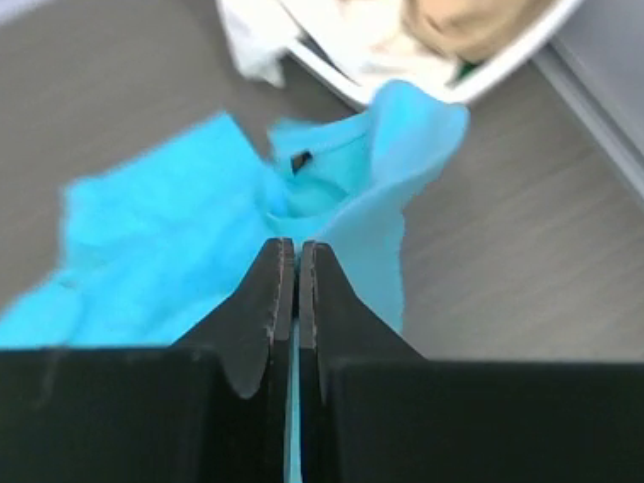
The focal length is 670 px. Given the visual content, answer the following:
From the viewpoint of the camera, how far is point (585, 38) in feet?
1.830

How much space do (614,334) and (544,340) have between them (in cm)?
4.8

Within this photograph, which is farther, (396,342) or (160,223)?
(160,223)

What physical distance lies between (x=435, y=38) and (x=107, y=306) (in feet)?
1.049

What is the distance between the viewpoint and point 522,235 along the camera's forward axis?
1.652ft

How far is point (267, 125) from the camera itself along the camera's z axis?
0.559 metres

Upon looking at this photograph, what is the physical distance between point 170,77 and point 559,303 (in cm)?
37.5

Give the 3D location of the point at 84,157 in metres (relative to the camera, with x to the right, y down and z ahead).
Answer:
(-0.207, -0.073, 0.570)

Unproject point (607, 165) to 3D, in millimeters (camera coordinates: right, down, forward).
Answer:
(221, -59, 513)

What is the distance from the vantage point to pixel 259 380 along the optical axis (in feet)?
0.248

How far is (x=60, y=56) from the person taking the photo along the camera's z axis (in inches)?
23.99

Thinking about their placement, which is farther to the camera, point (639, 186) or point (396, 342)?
point (639, 186)

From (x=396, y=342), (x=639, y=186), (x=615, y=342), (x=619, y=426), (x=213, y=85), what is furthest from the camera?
(x=213, y=85)

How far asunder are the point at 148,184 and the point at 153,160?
0.022m

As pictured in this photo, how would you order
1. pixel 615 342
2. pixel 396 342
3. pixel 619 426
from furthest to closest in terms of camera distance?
1. pixel 615 342
2. pixel 396 342
3. pixel 619 426

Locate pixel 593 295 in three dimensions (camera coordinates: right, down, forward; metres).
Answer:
(0.195, 0.038, 0.484)

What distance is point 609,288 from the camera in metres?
0.484

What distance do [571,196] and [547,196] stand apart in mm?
18

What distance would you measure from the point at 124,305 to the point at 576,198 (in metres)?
0.356

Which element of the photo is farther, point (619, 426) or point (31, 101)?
point (31, 101)

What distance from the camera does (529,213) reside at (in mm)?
508

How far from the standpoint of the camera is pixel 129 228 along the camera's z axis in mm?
541

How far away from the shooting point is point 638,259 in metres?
0.488
